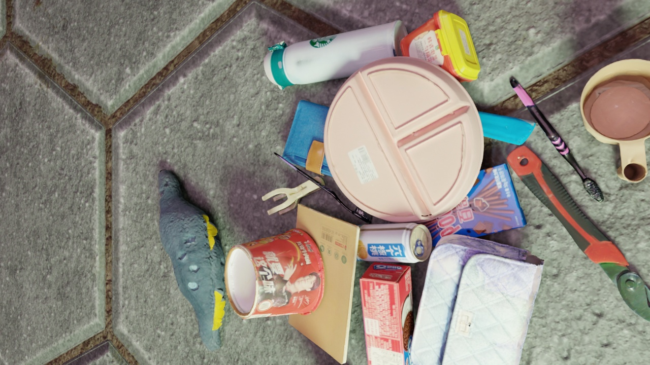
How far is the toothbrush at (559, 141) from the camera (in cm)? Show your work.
Opposite edges: (509, 77), (602, 201)
True size across the view ≈ 19.4 cm
Size in pixels = √((602 - 509)² + (201 - 77)²) = 155 px
Focal length ≈ 470 px
Distance = focal length × true size / size in pixels = 470 × 19.4 / 155 = 58.8 cm
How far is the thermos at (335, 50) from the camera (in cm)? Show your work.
Opposite edges: (263, 60), (406, 34)
True size across the view ≈ 22.0 cm
Size in pixels = √((406 - 263)² + (60 - 34)²) = 145 px
Distance = focal length × true size / size in pixels = 470 × 22.0 / 145 = 71.3 cm
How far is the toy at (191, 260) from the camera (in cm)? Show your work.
Opposite edges: (158, 178), (220, 343)
True size across the view ≈ 31.8 cm
Size in pixels = √((220 - 158)² + (343 - 178)²) = 176 px
Distance = focal length × true size / size in pixels = 470 × 31.8 / 176 = 84.9 cm
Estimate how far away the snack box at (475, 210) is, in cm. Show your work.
Opposite edges: (422, 223), (517, 195)
True size across the view ≈ 13.5 cm
Size in pixels = √((517 - 422)² + (223 - 195)²) = 99 px
Distance = focal length × true size / size in pixels = 470 × 13.5 / 99 = 64.1 cm
